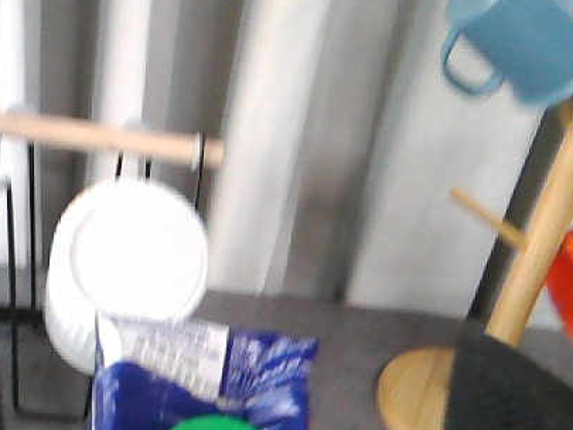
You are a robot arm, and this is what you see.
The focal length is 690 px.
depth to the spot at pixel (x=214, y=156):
387 millimeters
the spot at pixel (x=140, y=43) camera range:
465 millimeters
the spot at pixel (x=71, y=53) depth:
491 millimeters
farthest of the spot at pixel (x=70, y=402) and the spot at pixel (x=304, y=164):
The spot at pixel (x=304, y=164)
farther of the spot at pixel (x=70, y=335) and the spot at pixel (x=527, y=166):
The spot at pixel (x=527, y=166)
